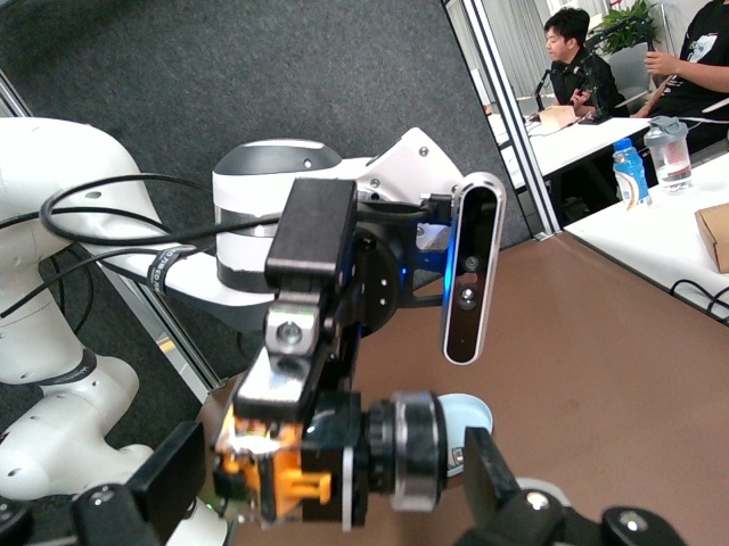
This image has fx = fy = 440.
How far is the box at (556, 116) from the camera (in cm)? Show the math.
Actual size: about 18.7 cm
Edges: (542, 124), (572, 109)
Size in the image = sqrt((572 - 542)^2 + (124 - 109)^2) = 34 px
Distance = focal length * actual size / size in the image = 440 * 18.7 / 34 = 242.0 cm
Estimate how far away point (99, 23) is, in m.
1.125
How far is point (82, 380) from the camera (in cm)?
67.3
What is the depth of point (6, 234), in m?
0.447
